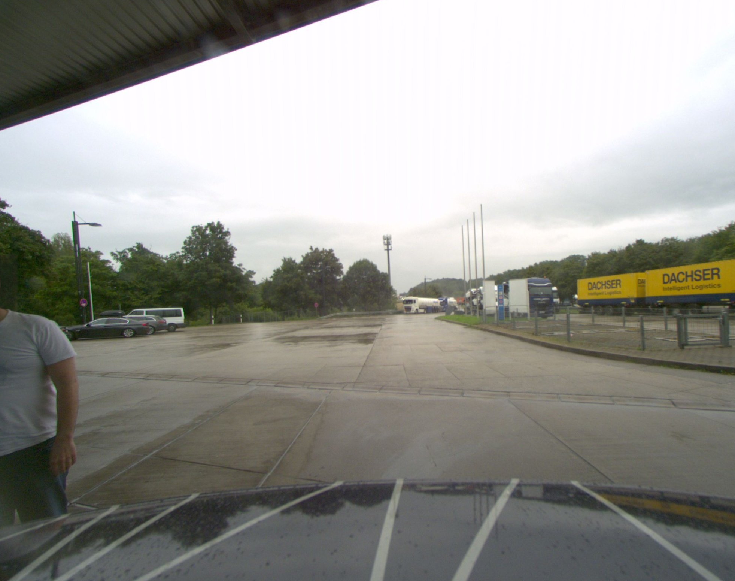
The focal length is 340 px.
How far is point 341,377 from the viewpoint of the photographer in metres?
7.96

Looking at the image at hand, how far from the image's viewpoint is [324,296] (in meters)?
58.4

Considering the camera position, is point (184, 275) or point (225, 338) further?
point (184, 275)

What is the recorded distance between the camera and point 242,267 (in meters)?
49.9

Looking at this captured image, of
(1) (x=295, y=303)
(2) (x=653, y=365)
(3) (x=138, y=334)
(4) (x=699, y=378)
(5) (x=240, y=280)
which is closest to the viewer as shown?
(4) (x=699, y=378)

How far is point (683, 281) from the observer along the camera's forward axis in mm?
23906

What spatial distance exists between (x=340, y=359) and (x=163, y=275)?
4156 centimetres

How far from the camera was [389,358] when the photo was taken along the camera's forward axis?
35.2ft

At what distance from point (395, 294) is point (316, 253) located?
1826 centimetres

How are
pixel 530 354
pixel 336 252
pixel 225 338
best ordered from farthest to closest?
pixel 336 252, pixel 225 338, pixel 530 354

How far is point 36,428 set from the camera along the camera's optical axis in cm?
173

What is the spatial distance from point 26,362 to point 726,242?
54.5m

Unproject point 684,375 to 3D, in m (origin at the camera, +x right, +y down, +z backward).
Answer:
(6.70, 1.79, -6.51)

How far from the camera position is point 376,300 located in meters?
69.0

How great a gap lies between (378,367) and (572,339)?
7.68 m

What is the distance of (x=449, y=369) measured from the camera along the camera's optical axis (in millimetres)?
8449

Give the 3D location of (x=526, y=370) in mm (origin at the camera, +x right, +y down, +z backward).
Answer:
(3896, 1951, -7921)

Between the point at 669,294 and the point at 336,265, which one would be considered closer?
the point at 669,294

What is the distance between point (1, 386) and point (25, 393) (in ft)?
0.28

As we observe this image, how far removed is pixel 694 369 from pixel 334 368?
324 inches

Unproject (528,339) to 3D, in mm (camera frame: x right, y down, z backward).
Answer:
(6353, 1959, -12825)

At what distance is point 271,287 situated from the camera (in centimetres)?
5941

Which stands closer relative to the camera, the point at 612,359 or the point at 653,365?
the point at 653,365
